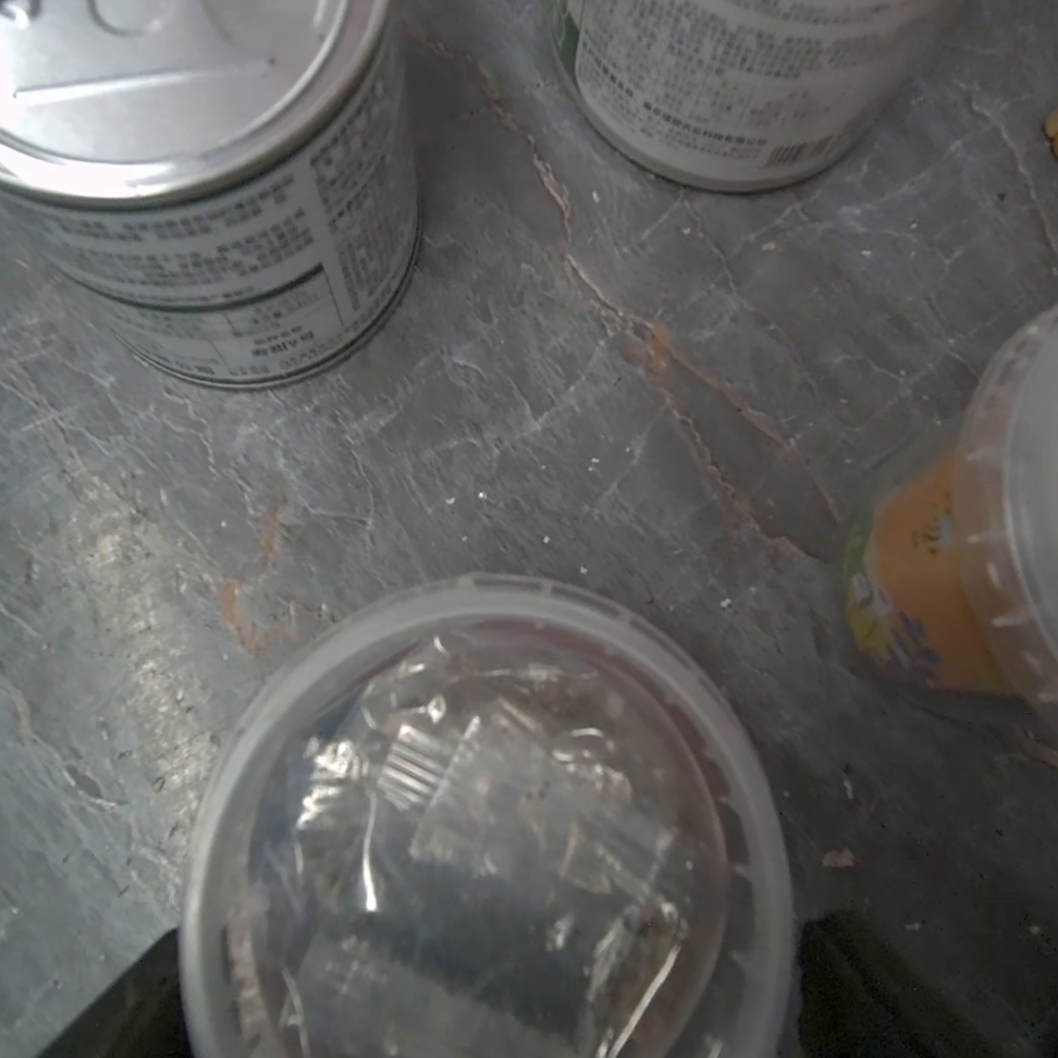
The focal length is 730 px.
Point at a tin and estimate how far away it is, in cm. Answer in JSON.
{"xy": [735, 44], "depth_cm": 13.2}
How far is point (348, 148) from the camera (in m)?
0.108
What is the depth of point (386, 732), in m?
0.082
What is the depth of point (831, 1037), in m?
0.089
